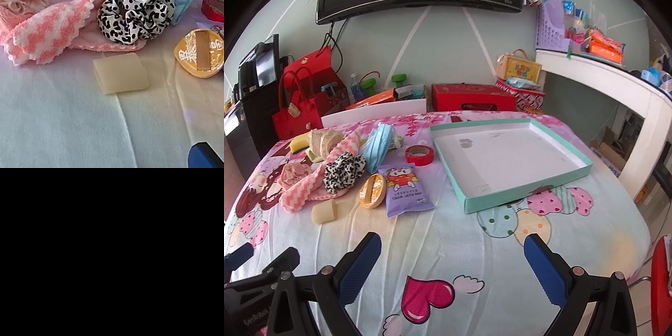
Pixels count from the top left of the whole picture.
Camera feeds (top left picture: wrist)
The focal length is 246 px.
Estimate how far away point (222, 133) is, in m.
0.179
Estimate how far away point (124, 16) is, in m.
0.229
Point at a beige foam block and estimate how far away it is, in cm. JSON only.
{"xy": [119, 74], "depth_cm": 20.0}
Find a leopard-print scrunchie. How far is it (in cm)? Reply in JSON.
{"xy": [135, 17], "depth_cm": 22.2}
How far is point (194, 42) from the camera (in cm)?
22.0
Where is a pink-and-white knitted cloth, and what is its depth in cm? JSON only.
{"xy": [52, 22], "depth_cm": 20.9}
